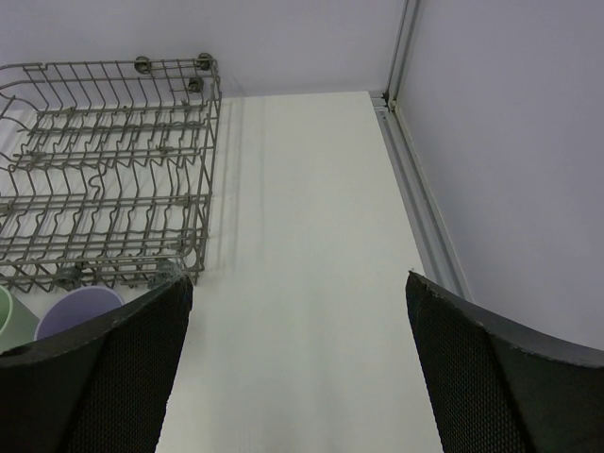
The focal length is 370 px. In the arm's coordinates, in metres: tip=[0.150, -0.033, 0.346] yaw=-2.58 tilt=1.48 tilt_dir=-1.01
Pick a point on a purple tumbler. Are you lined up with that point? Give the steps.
Purple tumbler: at (87, 302)
Where the gripper would land, going straight down: (301, 413)
Error right in the image ≈ -0.231 m
Error up in the image ≈ 0.095 m
Image right, in the arm's axes = (cos(yaw), sin(yaw)) = (cos(-2.58), sin(-2.58)) = (-0.846, -0.533)
Image up, in the arm's axes = (-sin(yaw), cos(yaw)) = (0.533, -0.846)
Move = error right * image right + error up * image up = -0.231 * (-0.846, -0.533) + 0.095 * (0.533, -0.846) = (0.246, 0.043) m
Target = tip + move = (0.150, -0.033) + (0.246, 0.043) = (0.396, 0.010) m
Length of the move = sqrt(0.246^2 + 0.043^2) = 0.250 m
Lined up (within 0.02 m)? 0.250 >= 0.02, so no
